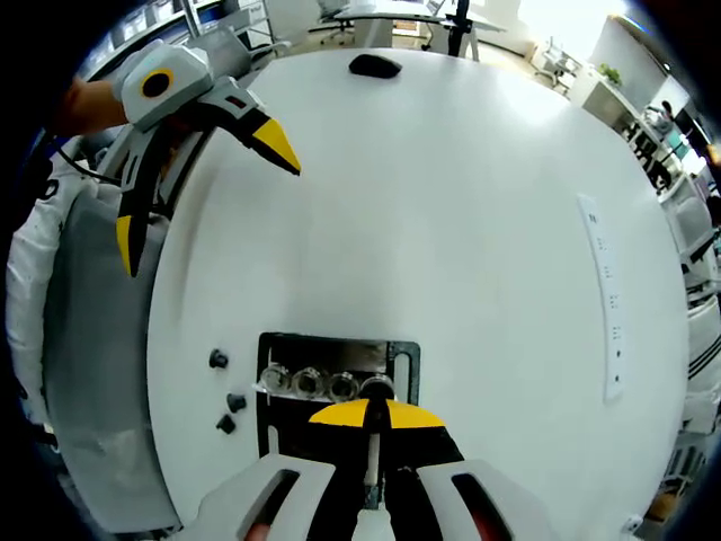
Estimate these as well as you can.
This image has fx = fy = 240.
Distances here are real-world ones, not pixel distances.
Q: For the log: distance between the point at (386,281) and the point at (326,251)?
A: Approx. 6.1cm.
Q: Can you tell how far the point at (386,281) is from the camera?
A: Approx. 20.7cm.
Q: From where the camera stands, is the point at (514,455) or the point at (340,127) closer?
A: The point at (514,455).
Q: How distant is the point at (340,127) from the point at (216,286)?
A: Approx. 24.2cm.
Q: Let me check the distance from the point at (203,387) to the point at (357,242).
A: Approx. 21.1cm.
